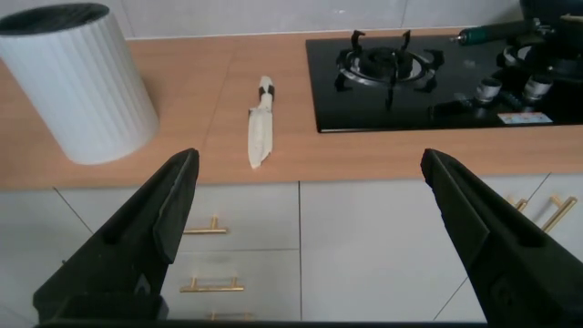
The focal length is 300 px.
Between pixel (x=530, y=25) and pixel (x=322, y=173), which is further from where the shot was taken?
pixel (x=530, y=25)
I want the one farther from the camera, pixel (x=509, y=91) or pixel (x=103, y=48).
pixel (x=509, y=91)
Give me the depth of pixel (x=33, y=194). (Unit: cm) Number only.
46.3
Guess how far the knife at (x=260, y=133) is from the lens. (Unit: cm) Number only.
47.7
Tell me how far it is between the knife at (x=260, y=133) and pixel (x=103, y=48). (Unit: cm) Number only.
24.1
What's the z-distance of pixel (x=214, y=129) from the camera in cm? Number only.
50.8
